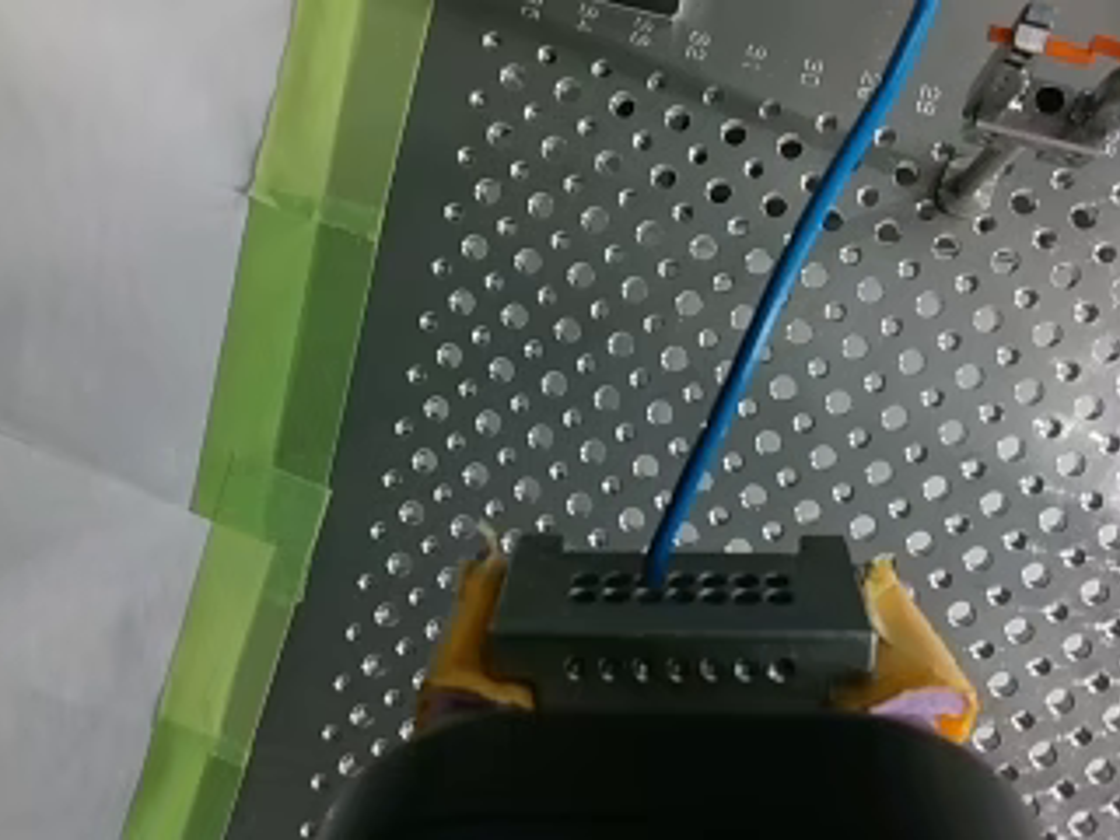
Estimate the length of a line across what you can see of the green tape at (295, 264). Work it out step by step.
Real span ≈ 5.0 cm
Edge pixels: (212, 406), (339, 433)
Span in pixels = √((339 - 212)² + (433 - 406)²) = 130 px
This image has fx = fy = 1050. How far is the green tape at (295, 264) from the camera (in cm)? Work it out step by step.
Depth = focal length · real span / span in pixels = 1050 · 5.0 / 130 = 40.4 cm
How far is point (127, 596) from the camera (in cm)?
40.8
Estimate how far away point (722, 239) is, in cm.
36.7
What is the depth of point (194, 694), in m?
0.406
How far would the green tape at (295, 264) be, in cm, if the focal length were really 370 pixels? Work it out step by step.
Depth = focal length · real span / span in pixels = 370 · 5.0 / 130 = 14.2 cm
